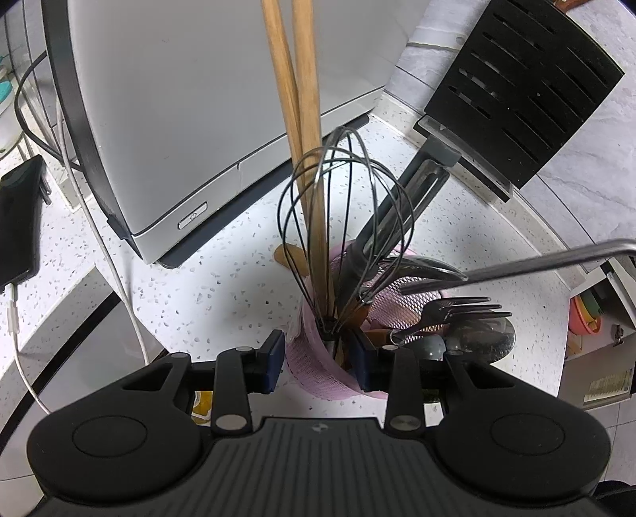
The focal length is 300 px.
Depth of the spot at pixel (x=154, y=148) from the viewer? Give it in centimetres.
13.0
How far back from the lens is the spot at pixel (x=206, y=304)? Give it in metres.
0.224
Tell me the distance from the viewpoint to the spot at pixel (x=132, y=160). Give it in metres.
0.123
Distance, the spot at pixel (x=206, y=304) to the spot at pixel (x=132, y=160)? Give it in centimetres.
13.2
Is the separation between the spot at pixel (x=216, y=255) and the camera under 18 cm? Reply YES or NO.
NO
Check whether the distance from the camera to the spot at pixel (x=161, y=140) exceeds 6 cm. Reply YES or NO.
YES
